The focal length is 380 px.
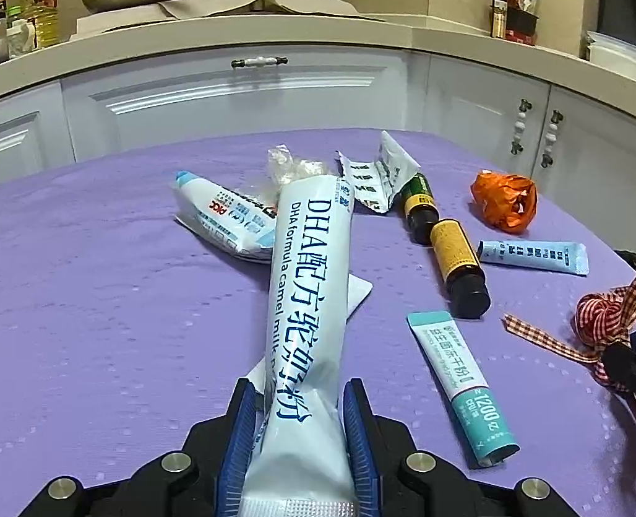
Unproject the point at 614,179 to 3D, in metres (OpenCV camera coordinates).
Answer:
(0.530, -0.157, 0.522)

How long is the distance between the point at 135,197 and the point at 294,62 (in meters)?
0.587

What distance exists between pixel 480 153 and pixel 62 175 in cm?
80.0

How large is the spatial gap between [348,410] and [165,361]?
9.8 cm

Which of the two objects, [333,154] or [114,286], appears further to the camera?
[333,154]

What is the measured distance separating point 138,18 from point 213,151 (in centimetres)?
54.7

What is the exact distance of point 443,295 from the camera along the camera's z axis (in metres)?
0.208

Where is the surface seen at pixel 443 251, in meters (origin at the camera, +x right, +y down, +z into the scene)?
(0.075, -0.005, 0.219)

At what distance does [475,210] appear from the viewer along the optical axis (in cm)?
29.8

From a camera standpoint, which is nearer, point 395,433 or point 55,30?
point 395,433

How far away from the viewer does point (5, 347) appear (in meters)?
0.156

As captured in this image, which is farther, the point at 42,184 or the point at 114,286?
the point at 42,184

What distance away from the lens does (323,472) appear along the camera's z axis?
3.41 inches

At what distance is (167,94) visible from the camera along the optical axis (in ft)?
2.175

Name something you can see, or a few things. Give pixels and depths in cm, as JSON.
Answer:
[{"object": "white milk-powder sachet", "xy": [307, 318], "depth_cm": 11.4}]

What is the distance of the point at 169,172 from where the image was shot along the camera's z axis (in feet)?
1.169

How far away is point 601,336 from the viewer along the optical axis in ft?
0.540

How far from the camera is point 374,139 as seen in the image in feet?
1.501
